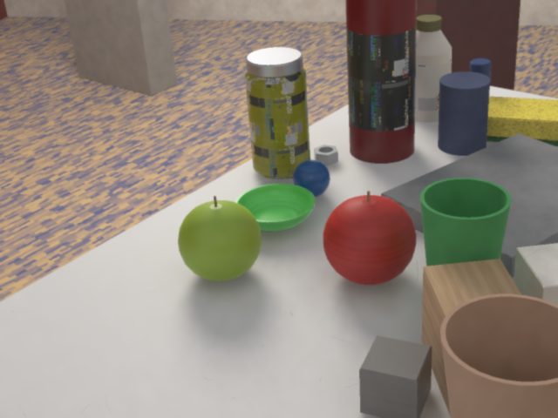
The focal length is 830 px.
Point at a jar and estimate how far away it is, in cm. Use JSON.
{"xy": [277, 111], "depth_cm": 88.0}
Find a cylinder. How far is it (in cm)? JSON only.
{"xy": [463, 112], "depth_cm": 92.3}
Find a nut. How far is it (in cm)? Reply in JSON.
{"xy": [326, 154], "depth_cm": 94.3}
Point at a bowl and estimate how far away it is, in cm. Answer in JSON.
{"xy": [278, 205], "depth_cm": 86.2}
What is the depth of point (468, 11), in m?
2.337
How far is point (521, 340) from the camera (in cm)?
53.7
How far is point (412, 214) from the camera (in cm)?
80.5
